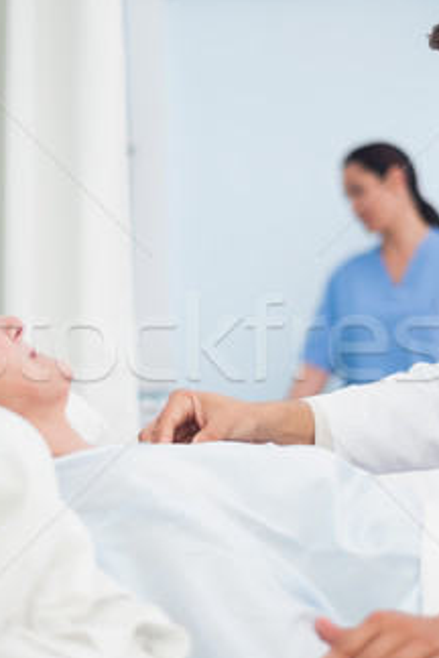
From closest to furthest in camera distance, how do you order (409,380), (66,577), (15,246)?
(66,577), (409,380), (15,246)

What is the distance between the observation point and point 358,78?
2602mm

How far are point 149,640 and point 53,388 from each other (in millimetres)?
455

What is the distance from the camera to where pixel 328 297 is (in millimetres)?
2058

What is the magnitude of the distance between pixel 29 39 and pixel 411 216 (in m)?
0.84

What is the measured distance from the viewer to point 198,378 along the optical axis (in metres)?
1.59

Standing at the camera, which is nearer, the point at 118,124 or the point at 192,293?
the point at 118,124

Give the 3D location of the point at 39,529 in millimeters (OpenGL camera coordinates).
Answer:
(-132, -147, -735)

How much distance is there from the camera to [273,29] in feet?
8.65

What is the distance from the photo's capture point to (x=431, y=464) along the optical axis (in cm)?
128

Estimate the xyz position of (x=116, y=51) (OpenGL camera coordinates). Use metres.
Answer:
(-0.18, 0.48, -1.75)

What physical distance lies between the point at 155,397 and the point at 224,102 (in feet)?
3.44

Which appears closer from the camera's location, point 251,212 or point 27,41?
point 27,41

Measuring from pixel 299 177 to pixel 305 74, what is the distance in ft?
0.92

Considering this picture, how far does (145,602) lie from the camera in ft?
2.58

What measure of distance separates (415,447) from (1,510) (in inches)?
26.9

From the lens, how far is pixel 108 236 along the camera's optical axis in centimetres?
171

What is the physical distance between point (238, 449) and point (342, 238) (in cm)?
162

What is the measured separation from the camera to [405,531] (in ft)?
3.14

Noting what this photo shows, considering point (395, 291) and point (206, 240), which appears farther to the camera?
point (206, 240)

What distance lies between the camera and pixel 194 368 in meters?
1.68

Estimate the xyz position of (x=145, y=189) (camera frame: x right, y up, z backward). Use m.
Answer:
(-0.19, 0.35, -2.55)

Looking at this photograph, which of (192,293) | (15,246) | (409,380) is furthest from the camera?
(192,293)
